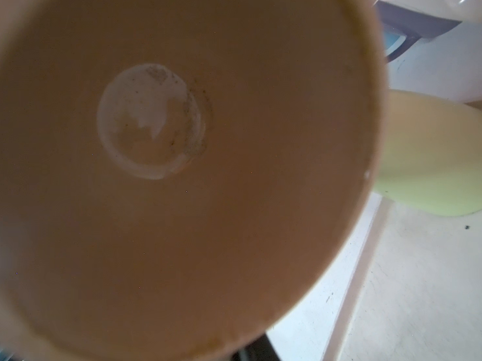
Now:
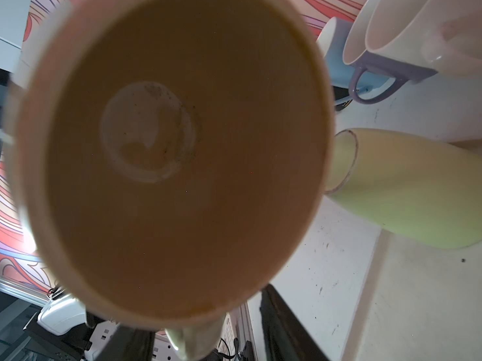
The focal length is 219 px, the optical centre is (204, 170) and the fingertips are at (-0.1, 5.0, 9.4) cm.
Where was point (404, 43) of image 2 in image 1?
out of view
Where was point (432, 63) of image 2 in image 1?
[456, 7]
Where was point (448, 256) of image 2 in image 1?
[452, 224]
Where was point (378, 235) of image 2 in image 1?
[378, 205]
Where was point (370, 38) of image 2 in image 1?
out of view
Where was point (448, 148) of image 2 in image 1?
[465, 109]
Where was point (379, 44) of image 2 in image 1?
out of view
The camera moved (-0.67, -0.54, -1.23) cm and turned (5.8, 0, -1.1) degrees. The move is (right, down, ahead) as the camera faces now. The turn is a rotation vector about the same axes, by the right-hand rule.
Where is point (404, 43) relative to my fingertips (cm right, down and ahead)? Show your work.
Same point in image 1: out of view, so can't triangulate
Depth: about 17.2 cm
Right of the camera: about 15.8 cm
Down from the camera: about -9.4 cm
From the fingertips = (right, down, depth) - fingertips = (15.8, -9.4, 17.2) - (-0.1, 5.0, 9.4) = (15.9, -14.4, 7.8) cm
If I closed now, would that point be between the fingertips? no
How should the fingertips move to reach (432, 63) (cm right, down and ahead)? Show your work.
Same point in image 1: (456, 7)
Lens distortion: small, but non-square pixels can throw off triangulation
Depth: about 15.5 cm
Right of the camera: about 16.2 cm
Down from the camera: about -7.2 cm
From the fingertips = (right, down, depth) - fingertips = (16.2, -7.2, 15.5) - (-0.1, 5.0, 9.4) = (16.3, -12.2, 6.1) cm
If I closed now, would that point be between the fingertips? no
